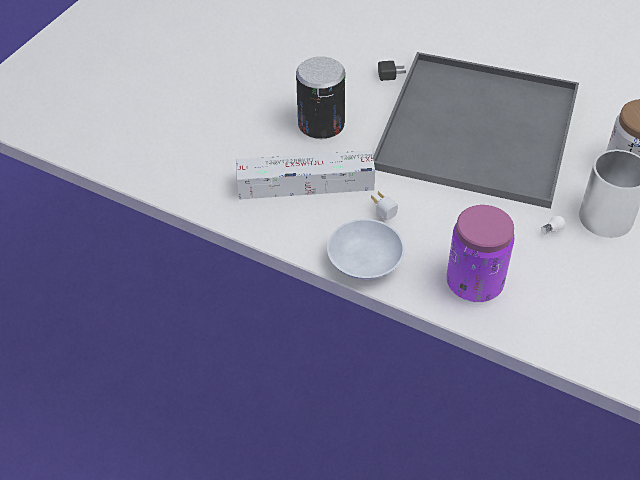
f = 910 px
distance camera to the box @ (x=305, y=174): 1.3 m
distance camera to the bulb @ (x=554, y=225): 1.3 m
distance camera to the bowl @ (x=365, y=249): 1.3 m
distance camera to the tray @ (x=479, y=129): 1.4 m
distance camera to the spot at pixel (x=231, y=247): 1.3 m
